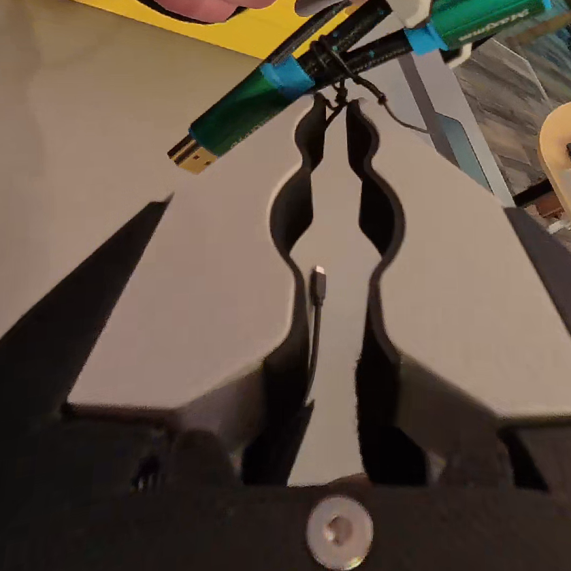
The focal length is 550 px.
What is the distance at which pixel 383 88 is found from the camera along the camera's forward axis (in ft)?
2.12

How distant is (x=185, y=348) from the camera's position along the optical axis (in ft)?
0.25

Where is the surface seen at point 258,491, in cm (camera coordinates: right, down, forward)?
(-0.2, 1.9, 6.0)

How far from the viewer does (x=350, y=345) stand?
438 millimetres

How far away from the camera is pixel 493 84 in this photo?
10.620 ft

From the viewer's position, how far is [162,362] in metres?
0.07

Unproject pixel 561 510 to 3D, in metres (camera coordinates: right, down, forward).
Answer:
(0.026, 0.020, 0.056)

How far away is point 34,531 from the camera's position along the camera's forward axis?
6.3cm

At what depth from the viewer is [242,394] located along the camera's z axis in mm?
73

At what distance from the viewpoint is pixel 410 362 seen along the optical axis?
7.2 centimetres

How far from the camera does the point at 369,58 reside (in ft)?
0.42
